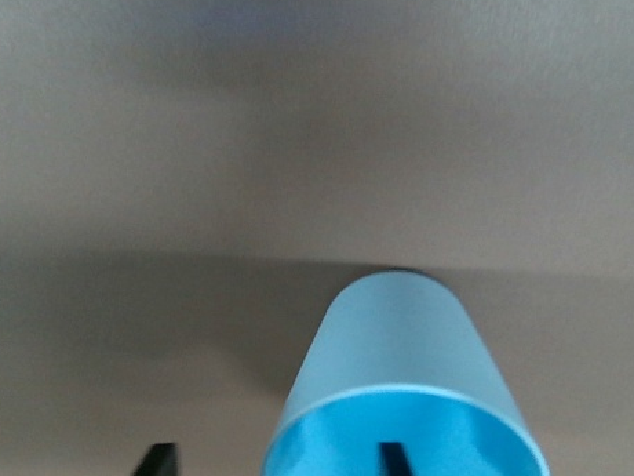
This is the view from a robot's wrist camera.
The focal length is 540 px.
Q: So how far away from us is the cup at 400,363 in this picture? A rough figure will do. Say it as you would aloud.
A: five inches
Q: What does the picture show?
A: A light blue cup lies on its side on a plain greyish-brown surface, with its open end facing the camera and dark gripper tips at the bottom edge.
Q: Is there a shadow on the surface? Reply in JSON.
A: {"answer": "yes"}
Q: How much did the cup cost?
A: I can't tell the cup's price from the photo.
